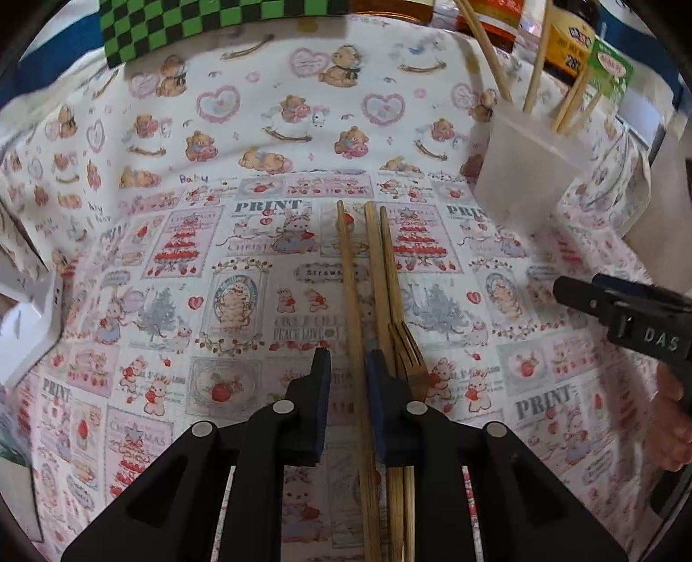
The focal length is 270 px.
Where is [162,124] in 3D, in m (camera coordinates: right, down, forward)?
(-0.152, -0.137, 0.151)

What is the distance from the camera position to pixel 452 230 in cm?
19.4

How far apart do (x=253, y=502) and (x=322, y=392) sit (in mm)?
49

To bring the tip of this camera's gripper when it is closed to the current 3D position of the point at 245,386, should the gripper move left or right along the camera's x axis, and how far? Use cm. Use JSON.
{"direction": "left", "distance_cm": 5.0}

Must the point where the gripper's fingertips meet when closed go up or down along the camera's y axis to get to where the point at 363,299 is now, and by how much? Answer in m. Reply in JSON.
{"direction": "up", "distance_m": 0.028}

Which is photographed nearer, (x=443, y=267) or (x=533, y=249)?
(x=443, y=267)

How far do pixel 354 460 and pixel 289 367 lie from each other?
56 millimetres

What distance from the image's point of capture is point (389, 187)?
219mm

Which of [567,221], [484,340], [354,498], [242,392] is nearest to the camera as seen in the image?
[354,498]

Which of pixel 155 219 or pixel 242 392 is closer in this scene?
pixel 242 392

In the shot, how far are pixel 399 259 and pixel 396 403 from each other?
0.112m

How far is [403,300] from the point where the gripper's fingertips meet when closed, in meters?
0.051

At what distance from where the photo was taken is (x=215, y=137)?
17.7cm

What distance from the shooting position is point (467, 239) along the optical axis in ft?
0.623

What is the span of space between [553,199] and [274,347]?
240 mm

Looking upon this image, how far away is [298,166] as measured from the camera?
0.223 meters

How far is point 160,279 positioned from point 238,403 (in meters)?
0.106

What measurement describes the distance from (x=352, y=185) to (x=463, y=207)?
3.99 inches

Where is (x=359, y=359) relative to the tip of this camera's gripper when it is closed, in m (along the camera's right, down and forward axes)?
(0.008, 0.001, 0.000)

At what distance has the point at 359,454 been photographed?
10.6cm

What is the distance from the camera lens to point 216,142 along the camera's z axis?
180 mm

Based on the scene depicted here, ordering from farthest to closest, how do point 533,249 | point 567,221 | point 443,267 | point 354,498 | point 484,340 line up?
1. point 567,221
2. point 533,249
3. point 443,267
4. point 484,340
5. point 354,498

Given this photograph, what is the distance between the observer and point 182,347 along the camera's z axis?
5.07 inches

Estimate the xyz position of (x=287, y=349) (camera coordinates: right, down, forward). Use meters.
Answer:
(-0.030, 0.032, 0.134)

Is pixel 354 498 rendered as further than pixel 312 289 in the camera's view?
No

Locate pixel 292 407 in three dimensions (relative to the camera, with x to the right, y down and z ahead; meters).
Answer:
(-0.015, 0.035, 0.071)

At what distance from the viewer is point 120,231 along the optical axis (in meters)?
0.185
